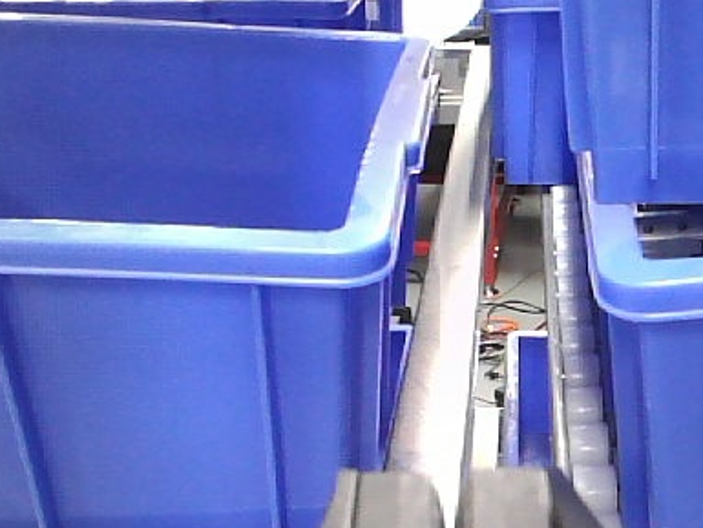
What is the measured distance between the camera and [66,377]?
0.361 m

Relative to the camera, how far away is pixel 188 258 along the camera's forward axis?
0.303 m

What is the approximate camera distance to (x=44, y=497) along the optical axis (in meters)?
0.393

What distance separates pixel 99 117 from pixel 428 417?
13.50 inches

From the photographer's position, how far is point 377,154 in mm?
383

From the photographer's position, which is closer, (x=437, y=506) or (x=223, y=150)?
(x=437, y=506)

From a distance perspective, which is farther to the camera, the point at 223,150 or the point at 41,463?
the point at 223,150

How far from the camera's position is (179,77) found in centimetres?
62.3

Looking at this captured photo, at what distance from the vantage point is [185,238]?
306 millimetres

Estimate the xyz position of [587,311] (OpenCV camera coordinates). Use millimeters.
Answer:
(170, 34, 639)

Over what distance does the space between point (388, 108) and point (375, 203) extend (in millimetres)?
81

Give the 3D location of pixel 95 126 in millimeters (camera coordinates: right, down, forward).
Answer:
(-175, -94, 649)

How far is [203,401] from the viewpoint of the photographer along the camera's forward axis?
1.173 feet

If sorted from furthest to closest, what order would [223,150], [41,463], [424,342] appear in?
[223,150], [424,342], [41,463]

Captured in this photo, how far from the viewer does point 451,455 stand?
41.8 centimetres

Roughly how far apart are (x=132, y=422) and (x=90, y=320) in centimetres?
4.9

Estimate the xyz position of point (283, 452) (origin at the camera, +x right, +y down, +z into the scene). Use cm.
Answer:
(-2.7, 7.7, 37.4)

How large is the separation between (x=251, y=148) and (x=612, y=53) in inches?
12.74

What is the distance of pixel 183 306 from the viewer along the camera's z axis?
32.6cm

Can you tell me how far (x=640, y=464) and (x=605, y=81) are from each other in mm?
161

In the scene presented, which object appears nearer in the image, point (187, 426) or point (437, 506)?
point (437, 506)

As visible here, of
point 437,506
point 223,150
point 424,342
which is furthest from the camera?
point 223,150

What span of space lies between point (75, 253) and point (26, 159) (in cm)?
37.4
